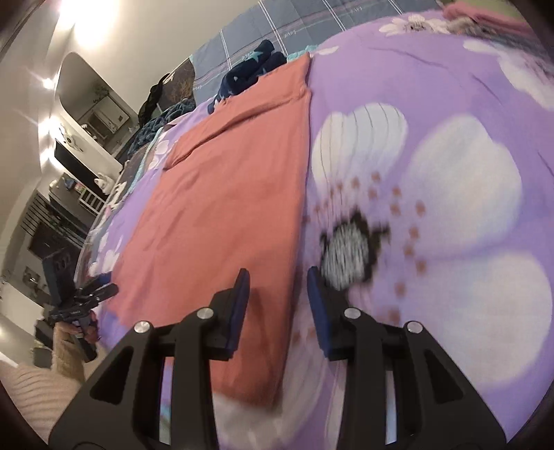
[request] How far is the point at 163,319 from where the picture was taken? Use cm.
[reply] Approximately 16.2 centimetres.
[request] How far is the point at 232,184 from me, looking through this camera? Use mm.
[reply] Approximately 219 millimetres.
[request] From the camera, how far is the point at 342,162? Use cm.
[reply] Approximately 14.9 centimetres.
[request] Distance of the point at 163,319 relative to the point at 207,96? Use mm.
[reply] Approximately 1178 millimetres.
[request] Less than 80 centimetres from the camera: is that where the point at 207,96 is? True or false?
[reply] False.
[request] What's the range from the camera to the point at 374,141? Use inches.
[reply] Approximately 5.5 inches.
